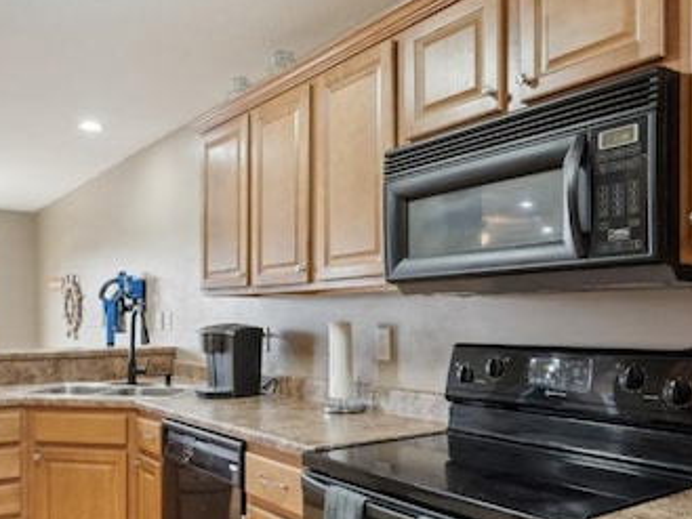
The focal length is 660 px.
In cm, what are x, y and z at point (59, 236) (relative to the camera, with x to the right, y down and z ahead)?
(-275, -22, 612)

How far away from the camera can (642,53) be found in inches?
58.4

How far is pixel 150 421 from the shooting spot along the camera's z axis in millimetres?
2566

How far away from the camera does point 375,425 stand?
216cm

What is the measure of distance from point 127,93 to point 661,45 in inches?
105

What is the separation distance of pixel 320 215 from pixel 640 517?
143 centimetres

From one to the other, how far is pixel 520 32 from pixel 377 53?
0.54m

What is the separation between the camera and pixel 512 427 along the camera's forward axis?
1.91 metres

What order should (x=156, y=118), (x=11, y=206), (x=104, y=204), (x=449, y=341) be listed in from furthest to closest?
(x=11, y=206)
(x=104, y=204)
(x=156, y=118)
(x=449, y=341)

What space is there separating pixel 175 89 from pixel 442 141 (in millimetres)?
1954

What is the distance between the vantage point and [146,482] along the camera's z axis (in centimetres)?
255

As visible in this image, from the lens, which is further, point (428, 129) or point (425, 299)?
point (425, 299)

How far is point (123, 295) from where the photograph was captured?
4.19 metres

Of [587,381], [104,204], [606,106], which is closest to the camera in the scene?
[606,106]

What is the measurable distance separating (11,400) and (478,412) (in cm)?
196

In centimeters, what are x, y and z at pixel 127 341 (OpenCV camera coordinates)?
(-158, 59, 458)

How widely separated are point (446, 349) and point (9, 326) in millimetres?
5777

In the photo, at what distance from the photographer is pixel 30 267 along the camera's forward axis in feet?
22.2

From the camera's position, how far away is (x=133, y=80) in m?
3.22

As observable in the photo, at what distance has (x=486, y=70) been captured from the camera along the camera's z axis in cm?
181

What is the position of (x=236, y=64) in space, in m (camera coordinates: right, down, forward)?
(-0.51, -0.88, 3.06)

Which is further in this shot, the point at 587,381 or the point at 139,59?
the point at 139,59

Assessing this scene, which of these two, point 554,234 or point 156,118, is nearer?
point 554,234
